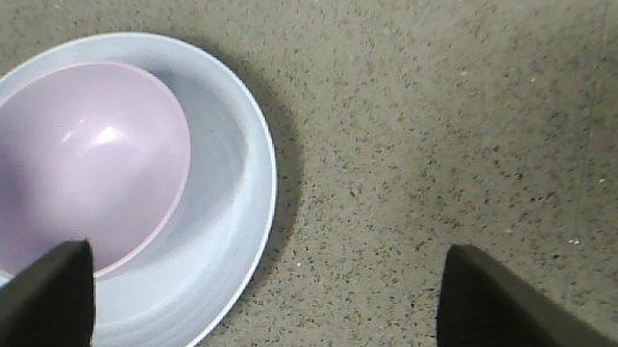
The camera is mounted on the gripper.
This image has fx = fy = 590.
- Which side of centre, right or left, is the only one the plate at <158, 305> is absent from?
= right
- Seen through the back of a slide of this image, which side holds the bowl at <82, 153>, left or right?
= right
